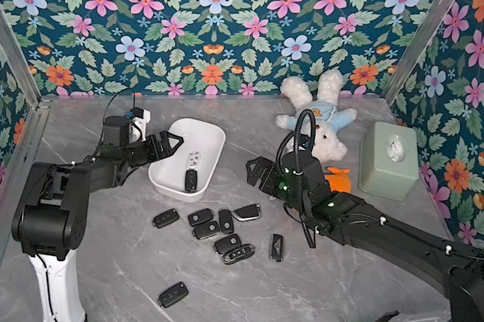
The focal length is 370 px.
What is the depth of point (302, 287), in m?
0.85
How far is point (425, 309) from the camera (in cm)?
82.2
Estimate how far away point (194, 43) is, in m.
1.11
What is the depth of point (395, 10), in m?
1.02
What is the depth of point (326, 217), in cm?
62.7
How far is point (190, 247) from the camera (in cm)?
91.3
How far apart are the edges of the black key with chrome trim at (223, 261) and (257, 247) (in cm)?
8.8
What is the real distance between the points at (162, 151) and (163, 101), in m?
0.35
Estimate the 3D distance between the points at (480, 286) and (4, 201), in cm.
104.2
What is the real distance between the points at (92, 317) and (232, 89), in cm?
78.3
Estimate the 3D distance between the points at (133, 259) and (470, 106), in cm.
90.6
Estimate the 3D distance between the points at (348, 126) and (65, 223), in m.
0.81
